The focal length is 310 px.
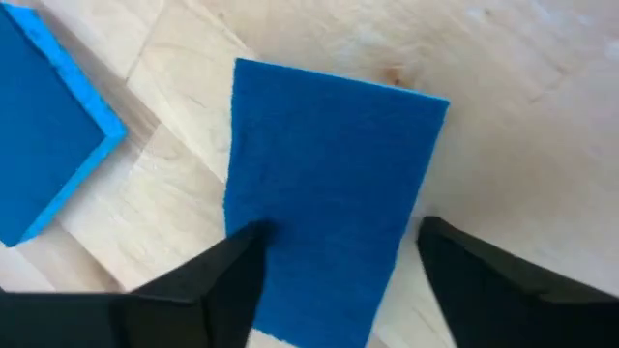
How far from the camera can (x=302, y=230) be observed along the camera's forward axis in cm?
9.8

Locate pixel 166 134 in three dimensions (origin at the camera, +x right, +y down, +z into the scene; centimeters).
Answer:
(-4.9, -1.4, 10.5)

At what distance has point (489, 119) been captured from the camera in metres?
0.079

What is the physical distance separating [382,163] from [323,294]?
4.9 centimetres

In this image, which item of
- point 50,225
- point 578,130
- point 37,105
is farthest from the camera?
point 50,225

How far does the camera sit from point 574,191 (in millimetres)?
79

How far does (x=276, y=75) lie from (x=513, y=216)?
0.248 ft

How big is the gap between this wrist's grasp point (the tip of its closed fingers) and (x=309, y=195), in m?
0.022

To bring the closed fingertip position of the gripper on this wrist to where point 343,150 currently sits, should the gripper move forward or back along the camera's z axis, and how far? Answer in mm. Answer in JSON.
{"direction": "back", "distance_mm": 22}

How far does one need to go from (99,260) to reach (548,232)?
16.3cm

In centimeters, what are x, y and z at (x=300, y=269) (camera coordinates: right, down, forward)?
(-0.3, 3.1, 10.2)

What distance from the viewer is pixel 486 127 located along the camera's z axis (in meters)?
0.080

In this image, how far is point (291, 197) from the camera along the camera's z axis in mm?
95

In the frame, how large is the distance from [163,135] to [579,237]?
0.418ft

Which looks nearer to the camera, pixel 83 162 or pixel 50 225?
pixel 83 162

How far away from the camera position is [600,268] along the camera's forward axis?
0.083 meters

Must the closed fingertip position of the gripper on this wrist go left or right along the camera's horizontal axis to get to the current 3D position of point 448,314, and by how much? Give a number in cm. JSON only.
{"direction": "right", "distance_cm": 2.8}

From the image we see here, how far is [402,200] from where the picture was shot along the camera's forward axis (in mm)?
88

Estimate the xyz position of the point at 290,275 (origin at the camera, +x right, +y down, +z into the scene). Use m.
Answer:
(-0.007, 0.034, 0.104)

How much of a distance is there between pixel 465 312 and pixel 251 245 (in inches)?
2.26

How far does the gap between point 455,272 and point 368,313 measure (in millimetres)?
34

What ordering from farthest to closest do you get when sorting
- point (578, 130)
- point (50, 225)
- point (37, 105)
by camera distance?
point (50, 225) → point (37, 105) → point (578, 130)

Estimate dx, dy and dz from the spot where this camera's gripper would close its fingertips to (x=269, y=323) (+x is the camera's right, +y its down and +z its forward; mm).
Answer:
(-25, 35, 3)

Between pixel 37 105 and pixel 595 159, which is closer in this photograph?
pixel 595 159

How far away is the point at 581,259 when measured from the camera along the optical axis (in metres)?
0.084

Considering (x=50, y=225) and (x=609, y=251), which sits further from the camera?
(x=50, y=225)

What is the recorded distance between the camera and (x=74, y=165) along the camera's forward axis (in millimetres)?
110
